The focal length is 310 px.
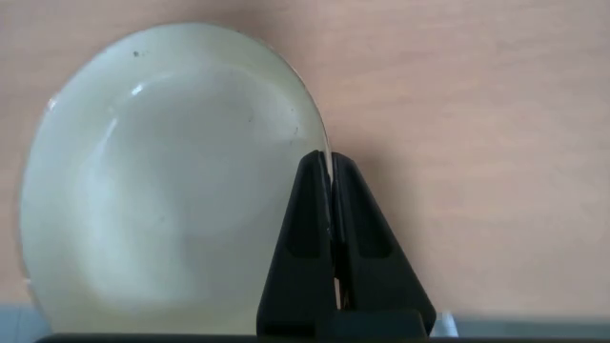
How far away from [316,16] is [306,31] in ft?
0.039

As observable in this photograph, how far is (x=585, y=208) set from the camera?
137 mm

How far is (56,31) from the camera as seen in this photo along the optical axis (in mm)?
219

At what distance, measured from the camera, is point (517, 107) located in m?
0.153

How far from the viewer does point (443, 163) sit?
6.01 inches

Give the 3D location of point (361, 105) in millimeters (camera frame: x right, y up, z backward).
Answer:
(31, 36, -167)

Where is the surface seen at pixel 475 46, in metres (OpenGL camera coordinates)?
(0.092, 0.067, -0.165)

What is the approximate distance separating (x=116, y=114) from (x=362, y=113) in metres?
0.133

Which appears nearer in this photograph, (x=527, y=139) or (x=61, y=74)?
(x=527, y=139)

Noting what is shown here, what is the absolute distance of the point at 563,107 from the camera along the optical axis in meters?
0.149

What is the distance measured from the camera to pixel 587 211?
0.450 ft

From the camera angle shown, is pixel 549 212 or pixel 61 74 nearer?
pixel 549 212

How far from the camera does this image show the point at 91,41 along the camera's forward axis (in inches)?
8.32

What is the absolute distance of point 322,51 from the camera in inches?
7.04

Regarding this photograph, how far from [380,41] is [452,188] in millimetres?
90

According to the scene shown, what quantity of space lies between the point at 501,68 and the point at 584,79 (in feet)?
0.124

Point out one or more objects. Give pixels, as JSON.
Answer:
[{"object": "small dish", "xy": [163, 181]}]
